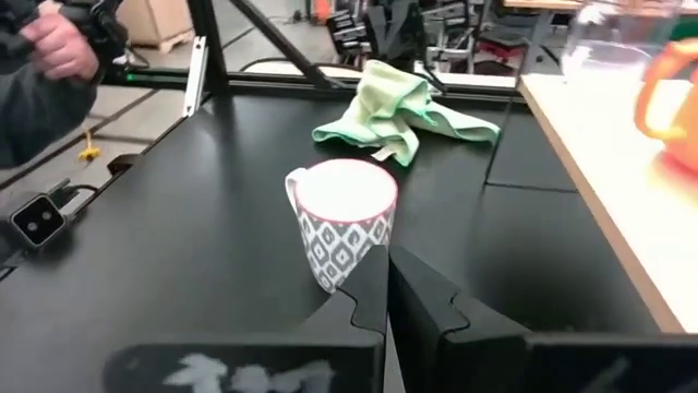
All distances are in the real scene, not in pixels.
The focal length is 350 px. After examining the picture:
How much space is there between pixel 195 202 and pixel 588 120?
1.394ft

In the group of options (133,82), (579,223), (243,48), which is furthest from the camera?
(243,48)

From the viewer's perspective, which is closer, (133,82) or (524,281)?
(524,281)

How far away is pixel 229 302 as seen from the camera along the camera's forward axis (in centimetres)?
32.3

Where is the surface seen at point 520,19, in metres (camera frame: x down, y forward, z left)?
(-1.374, 2.685, -1.311)

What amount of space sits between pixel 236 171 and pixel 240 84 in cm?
29.5

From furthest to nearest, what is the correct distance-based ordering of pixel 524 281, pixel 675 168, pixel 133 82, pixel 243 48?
1. pixel 243 48
2. pixel 133 82
3. pixel 524 281
4. pixel 675 168

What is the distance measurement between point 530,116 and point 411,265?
63.9cm

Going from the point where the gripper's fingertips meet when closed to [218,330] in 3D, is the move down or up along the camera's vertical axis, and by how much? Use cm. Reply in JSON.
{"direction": "down", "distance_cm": 9.5}

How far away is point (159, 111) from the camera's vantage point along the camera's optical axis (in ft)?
8.556

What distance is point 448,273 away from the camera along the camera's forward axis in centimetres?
34.9

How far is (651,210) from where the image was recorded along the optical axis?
20.5cm

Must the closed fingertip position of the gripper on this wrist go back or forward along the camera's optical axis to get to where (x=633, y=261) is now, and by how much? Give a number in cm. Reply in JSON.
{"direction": "forward", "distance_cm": 7.1}

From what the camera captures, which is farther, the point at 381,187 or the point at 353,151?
the point at 353,151

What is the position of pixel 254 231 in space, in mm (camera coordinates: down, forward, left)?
(38, 397, 107)

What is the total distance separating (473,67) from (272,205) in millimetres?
2574

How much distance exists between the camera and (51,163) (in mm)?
2071

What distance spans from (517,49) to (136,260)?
9.972ft

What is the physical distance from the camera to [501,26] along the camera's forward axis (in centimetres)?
272.5

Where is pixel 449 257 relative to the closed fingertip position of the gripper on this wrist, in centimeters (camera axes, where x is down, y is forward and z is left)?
(4.3, 25.6, -9.3)

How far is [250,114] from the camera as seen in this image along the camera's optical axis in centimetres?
63.3

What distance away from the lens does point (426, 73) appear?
628mm

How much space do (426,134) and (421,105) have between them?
0.056 metres

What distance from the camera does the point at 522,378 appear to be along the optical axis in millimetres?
34

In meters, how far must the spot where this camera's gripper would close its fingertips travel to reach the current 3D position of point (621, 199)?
0.189

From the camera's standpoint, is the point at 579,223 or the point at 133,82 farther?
the point at 133,82

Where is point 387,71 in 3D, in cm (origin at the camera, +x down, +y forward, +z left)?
(-19.2, 53.5, -5.7)
